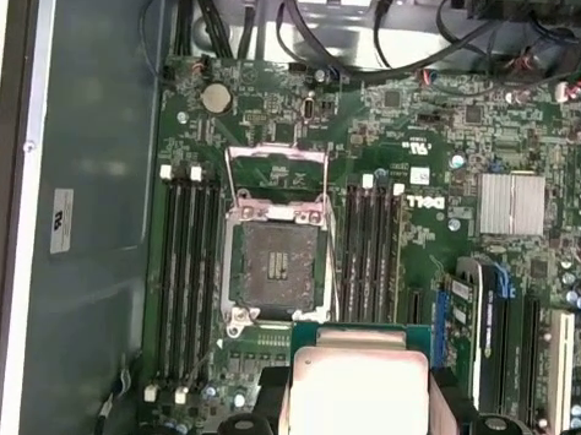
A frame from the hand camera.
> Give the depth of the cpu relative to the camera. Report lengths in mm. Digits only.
149
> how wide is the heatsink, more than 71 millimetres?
nope
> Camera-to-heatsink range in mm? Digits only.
333
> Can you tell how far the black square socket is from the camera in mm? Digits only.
335
